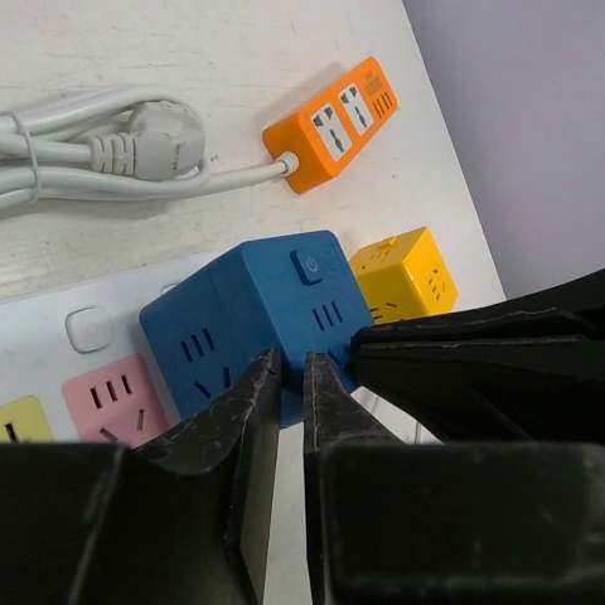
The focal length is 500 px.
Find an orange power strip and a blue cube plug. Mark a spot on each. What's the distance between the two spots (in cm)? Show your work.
Orange power strip: at (333, 126), depth ≈ 33.6 cm
Blue cube plug: at (285, 293), depth ≈ 15.9 cm
Gap across the image ≈ 12.1 cm
Depth gap = 33.6 − 15.9 = 17.7 cm
Straight-line distance = √(gap across the image² + depth gap²) = √(12.1² + 17.7²) = 21.4 cm
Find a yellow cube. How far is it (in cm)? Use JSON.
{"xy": [402, 274], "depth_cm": 31.6}
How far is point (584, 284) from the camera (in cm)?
15.2
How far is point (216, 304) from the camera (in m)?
0.161
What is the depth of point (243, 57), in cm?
32.7
